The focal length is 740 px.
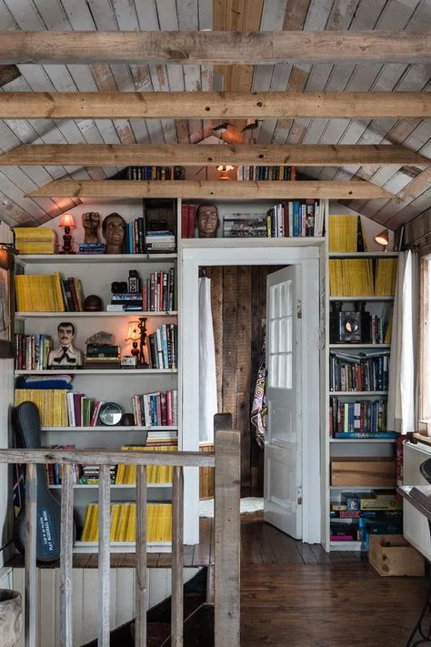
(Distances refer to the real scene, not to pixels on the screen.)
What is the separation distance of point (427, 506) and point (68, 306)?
323 cm

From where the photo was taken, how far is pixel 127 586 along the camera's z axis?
475 cm

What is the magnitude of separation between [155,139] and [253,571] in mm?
3067

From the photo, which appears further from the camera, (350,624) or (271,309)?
(271,309)

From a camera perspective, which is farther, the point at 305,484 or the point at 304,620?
the point at 305,484

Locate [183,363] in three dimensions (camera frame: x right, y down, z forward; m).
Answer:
(-0.24, 0.29, 5.38)

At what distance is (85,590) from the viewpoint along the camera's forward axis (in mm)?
4822

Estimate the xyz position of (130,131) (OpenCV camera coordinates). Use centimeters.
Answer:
(-56, -126, 487)

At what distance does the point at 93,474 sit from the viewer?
5288 mm

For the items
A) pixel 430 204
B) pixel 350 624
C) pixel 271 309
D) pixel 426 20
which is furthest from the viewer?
pixel 271 309

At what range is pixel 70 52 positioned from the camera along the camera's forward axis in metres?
2.73

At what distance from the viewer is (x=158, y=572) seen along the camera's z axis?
4777mm

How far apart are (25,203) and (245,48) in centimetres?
264

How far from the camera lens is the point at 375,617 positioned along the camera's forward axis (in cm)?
381

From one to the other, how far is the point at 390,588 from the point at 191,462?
231 centimetres

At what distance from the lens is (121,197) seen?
16.2 feet

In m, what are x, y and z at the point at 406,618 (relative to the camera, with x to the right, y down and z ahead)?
(1.00, 1.54, 3.80)

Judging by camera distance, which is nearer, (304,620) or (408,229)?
(304,620)

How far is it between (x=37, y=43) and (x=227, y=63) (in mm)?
702

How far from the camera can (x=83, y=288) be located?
559 centimetres

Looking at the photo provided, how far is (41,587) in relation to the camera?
15.8 feet

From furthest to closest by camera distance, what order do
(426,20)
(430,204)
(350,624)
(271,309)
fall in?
(271,309)
(430,204)
(350,624)
(426,20)

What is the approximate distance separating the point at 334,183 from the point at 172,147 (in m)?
1.33
